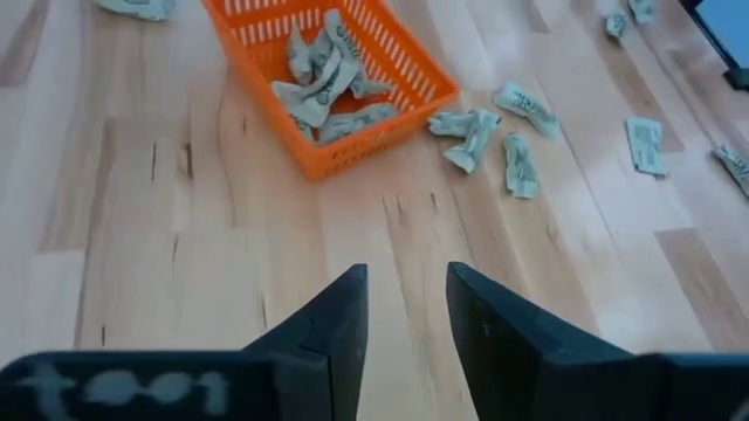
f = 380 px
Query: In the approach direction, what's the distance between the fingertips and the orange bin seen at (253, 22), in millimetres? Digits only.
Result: 211
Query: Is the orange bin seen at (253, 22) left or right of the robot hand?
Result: left
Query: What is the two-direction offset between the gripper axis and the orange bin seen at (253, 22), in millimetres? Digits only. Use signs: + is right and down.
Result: (-102, -94)
